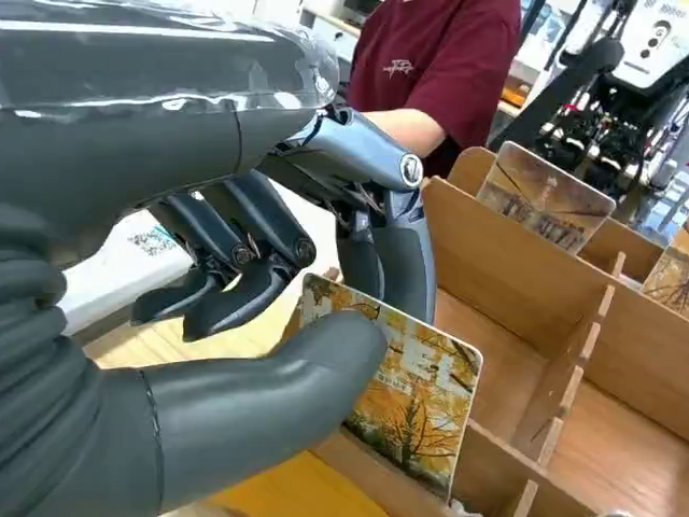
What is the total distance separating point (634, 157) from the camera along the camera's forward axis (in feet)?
5.515

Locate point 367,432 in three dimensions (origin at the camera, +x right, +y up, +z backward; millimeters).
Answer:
(7, -53, -140)

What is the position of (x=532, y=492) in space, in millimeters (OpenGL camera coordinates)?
(59, -74, -139)

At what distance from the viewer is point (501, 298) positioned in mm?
226

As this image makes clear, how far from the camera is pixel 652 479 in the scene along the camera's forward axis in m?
0.185

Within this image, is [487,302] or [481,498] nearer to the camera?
[481,498]

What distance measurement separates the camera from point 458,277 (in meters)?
0.234

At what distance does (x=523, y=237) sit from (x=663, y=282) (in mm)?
68

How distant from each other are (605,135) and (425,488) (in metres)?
1.950

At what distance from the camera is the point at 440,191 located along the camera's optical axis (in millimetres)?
223

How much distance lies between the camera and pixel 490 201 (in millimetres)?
216

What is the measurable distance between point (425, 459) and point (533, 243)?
0.119 metres

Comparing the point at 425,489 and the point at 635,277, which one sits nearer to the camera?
the point at 425,489

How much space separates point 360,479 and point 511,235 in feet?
0.423

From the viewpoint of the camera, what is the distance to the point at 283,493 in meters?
0.158

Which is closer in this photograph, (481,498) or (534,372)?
(481,498)

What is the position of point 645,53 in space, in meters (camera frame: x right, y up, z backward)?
(1.015, 0.694, -1.462)

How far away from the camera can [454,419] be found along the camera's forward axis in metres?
0.122

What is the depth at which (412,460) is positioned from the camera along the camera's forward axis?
0.136 metres
